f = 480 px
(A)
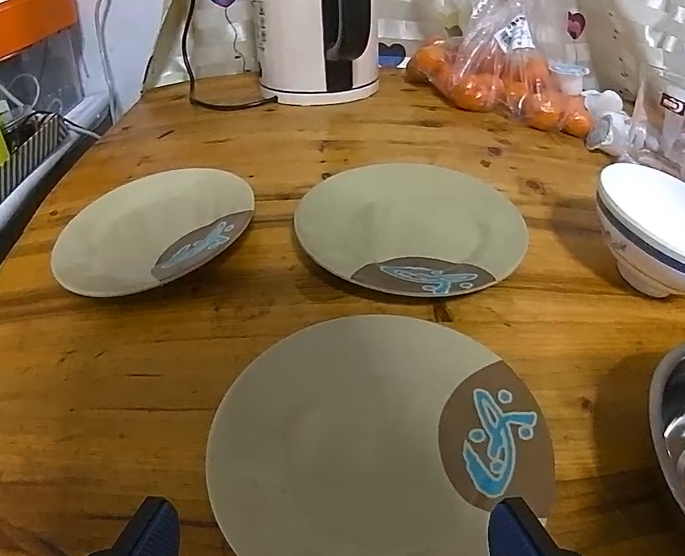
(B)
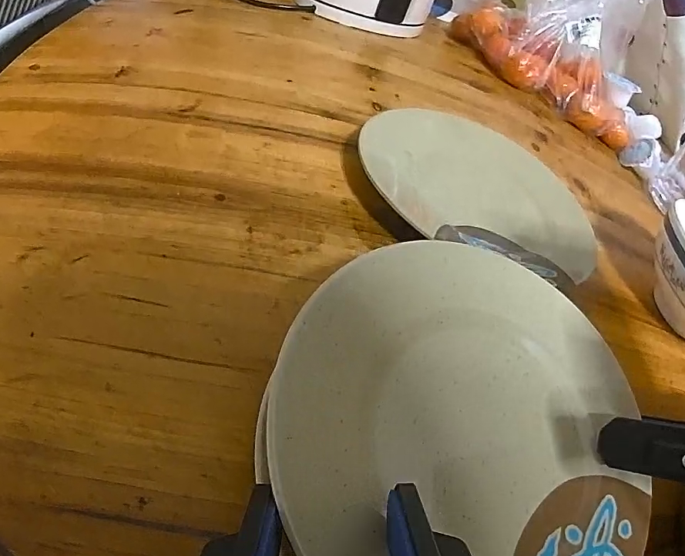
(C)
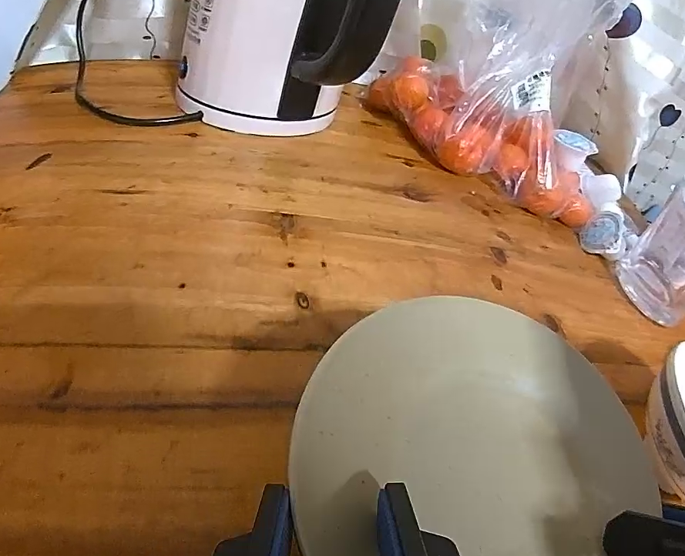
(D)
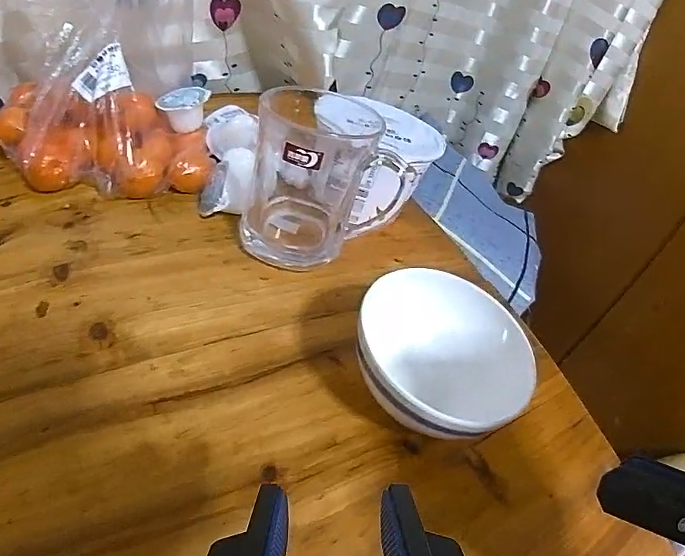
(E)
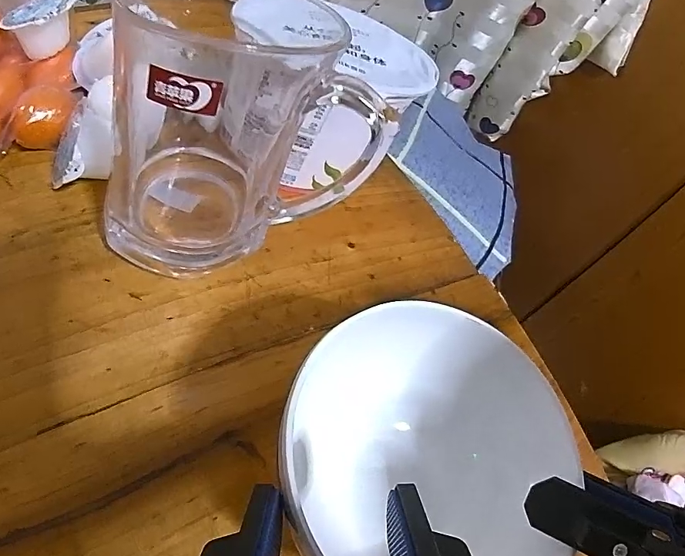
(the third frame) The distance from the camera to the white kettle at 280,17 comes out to three hundred two millimetres.
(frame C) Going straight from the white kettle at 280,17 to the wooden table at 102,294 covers two hundred twenty-six millimetres.
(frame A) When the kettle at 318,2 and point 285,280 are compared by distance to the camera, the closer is point 285,280.
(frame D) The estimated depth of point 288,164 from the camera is two hundred ninety-five millimetres.
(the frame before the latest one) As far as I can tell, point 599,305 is nine hundred thirty-seven millimetres from the camera.
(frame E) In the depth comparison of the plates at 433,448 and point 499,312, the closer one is the plates at 433,448.
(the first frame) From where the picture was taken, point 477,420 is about two hundred four millimetres away.
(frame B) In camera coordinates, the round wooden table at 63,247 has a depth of one hundred seventy-five millimetres.
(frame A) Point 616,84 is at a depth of six hundred forty-seven millimetres.
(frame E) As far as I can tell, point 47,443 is one hundred forty-three millimetres from the camera.
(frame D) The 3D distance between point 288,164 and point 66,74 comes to two hundred eleven millimetres.
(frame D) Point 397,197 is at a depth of four hundred one millimetres.
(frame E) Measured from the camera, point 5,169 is two hundred seven millimetres away.
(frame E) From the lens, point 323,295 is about two hundred thirty-four millimetres away.
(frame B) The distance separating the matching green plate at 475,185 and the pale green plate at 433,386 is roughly one hundred fifty-seven millimetres.
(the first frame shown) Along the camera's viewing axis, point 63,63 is five hundred ninety-three millimetres out.
